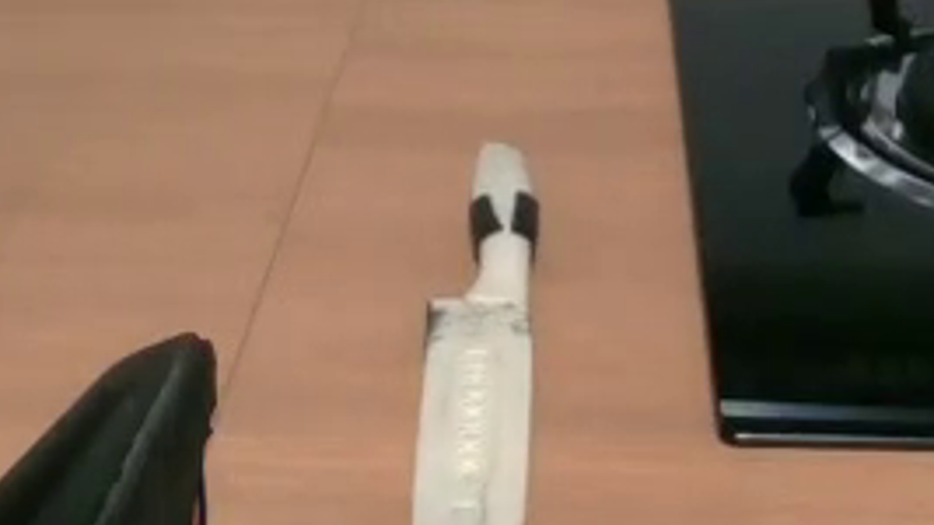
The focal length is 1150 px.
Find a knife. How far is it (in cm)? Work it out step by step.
Position in the image: (467, 435)
Opposite edges: (421, 382), (529, 388)
Apparent size = sqrt((529 - 421)^2 + (388 - 382)^2) = 108 px
Real size ≈ 4.4 cm
Depth = focal length * real size / apparent size = 1150 * 4.4 / 108 = 46.9 cm
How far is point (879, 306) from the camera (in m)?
0.522
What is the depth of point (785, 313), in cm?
51.6
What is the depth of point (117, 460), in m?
0.102
